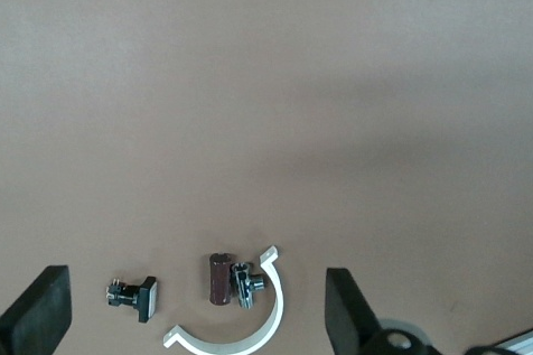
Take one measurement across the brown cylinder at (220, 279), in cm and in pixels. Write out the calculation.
True span ≈ 6.7 cm
Endpoints: (220, 253), (220, 305)
Span in the image = 305 − 253 = 52 px
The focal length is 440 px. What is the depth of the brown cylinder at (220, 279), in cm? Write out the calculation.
Depth = focal length × true span / span in the image = 440 × 6.7 / 52 = 56.7 cm
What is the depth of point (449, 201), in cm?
57.9
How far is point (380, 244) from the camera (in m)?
0.586
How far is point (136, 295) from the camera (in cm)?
56.7
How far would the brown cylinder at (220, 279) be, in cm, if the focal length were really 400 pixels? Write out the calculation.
Depth = focal length × true span / span in the image = 400 × 6.7 / 52 = 51.5 cm
